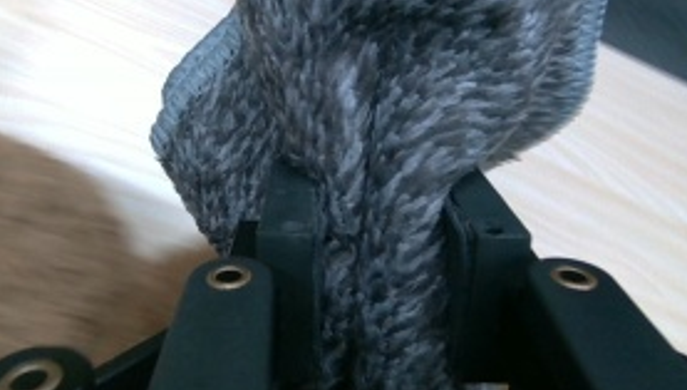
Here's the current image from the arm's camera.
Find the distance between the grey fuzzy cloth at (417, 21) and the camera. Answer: ~8.2 centimetres
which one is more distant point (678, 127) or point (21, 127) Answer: point (678, 127)
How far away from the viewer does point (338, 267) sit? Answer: ~9.0 centimetres
